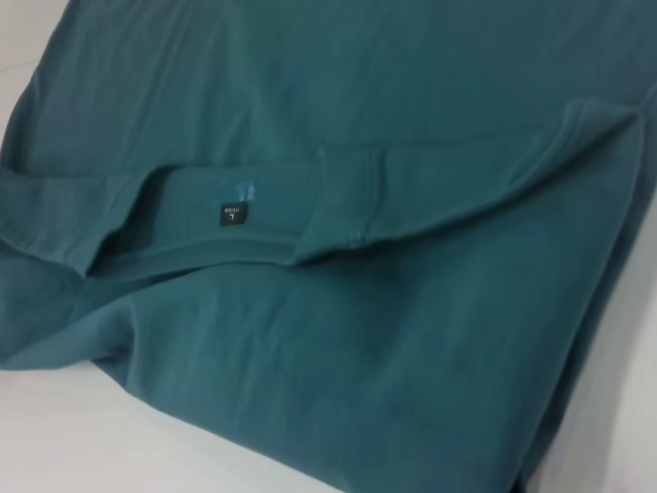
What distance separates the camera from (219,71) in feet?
1.379

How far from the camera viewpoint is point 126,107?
464mm

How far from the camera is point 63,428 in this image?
1.162ft

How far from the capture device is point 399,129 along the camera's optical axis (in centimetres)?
31.3

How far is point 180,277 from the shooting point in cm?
35.0

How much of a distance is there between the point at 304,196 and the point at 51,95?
0.319 meters

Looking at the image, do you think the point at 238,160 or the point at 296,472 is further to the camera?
the point at 238,160

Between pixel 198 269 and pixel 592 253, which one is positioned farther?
pixel 198 269

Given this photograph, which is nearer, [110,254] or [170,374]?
[170,374]

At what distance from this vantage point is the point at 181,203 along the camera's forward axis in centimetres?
38.5

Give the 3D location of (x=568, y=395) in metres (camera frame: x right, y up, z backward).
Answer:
(0.083, -0.052, -0.224)

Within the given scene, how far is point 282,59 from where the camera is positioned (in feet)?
1.275

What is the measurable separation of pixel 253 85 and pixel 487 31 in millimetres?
152

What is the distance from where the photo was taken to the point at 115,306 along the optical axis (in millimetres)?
361

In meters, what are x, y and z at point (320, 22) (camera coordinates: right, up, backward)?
(-0.008, 0.138, -0.379)

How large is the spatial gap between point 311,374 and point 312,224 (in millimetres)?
82

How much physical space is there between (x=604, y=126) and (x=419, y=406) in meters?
0.134
